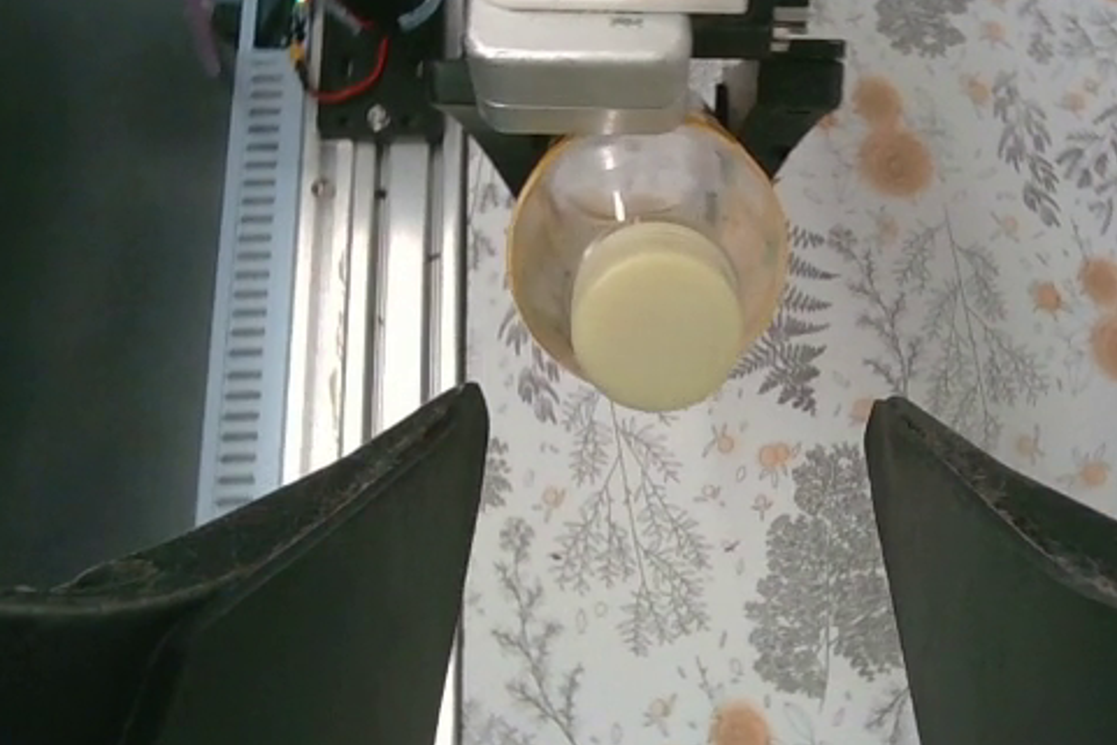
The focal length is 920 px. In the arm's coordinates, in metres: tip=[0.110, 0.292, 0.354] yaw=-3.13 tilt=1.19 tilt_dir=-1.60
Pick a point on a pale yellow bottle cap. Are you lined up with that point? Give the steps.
Pale yellow bottle cap: at (646, 319)
Spot straight below the gripper: (667, 426)
Gap right in the image ≈ -0.005 m
Gap up in the image ≈ 0.017 m
Image right, in the arm's axes = (cos(yaw), sin(yaw)) = (cos(-3.13), sin(-3.13)) = (-1.000, -0.012)
Image up, in the arm's axes = (-sin(yaw), cos(yaw)) = (0.012, -1.000)
Move = gap right × image right + gap up × image up = -0.005 × (-1.000, -0.012) + 0.017 × (0.012, -1.000) = (0.005, -0.017) m
New position = tip + move = (0.110, 0.292) + (0.005, -0.017) = (0.115, 0.275) m
Length of the move = √(0.005² + (-0.017)²) = 0.018 m
Lined up (within 0.02 m)? 0.018 < 0.02, so yes
